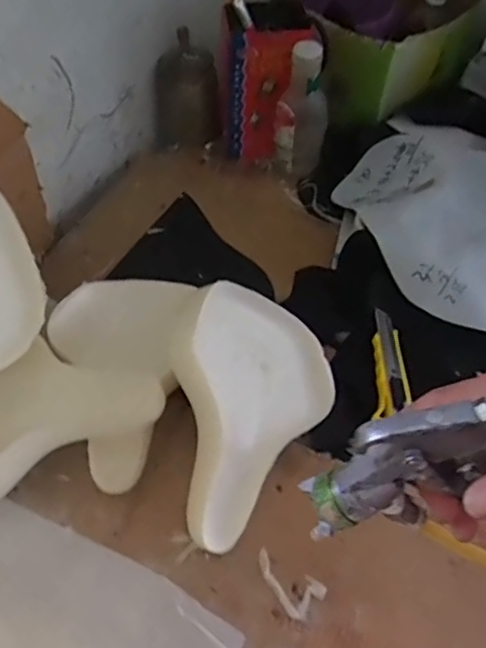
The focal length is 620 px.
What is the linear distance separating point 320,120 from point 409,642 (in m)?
0.636

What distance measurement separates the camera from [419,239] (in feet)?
2.477

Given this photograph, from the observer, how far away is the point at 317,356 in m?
0.670

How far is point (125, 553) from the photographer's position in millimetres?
593

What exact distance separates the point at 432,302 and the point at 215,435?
31.2 cm

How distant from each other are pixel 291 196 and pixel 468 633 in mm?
587

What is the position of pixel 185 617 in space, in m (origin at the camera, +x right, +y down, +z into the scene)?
(-0.052, 0.266, 0.552)

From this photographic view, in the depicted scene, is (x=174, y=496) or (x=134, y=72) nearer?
(x=174, y=496)

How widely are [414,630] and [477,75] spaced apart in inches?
30.26

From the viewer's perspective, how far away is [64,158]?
0.820 metres

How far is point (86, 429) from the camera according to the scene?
59.2cm

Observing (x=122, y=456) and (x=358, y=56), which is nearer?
(x=122, y=456)

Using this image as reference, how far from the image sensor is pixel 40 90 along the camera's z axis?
0.738m

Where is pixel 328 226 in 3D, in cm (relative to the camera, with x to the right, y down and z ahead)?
(11.6, -13.4, 84.5)

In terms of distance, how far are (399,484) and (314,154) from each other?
0.663 meters

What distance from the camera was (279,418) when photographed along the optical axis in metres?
0.621

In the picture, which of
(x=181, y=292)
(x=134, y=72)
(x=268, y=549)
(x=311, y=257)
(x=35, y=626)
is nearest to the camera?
(x=35, y=626)

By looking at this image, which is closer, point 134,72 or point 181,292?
point 181,292

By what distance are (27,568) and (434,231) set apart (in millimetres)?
590

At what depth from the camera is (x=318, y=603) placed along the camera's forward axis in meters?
0.564

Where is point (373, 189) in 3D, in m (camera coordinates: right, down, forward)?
(0.180, -0.186, 0.858)

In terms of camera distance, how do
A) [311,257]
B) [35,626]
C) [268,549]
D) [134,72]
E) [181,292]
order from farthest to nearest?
[134,72] > [311,257] > [181,292] > [268,549] > [35,626]

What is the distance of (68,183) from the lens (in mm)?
842
